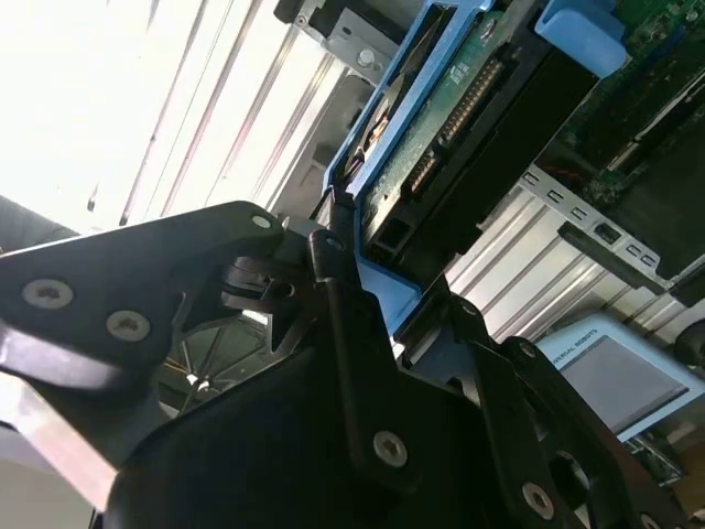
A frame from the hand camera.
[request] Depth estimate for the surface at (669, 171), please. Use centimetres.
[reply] 40.6
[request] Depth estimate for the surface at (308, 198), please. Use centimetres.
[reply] 48.2
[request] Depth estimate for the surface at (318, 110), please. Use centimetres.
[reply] 44.1
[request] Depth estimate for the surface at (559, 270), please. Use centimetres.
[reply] 52.3
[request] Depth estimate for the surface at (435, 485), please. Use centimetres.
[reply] 7.0
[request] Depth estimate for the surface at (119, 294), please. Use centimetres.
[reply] 7.2
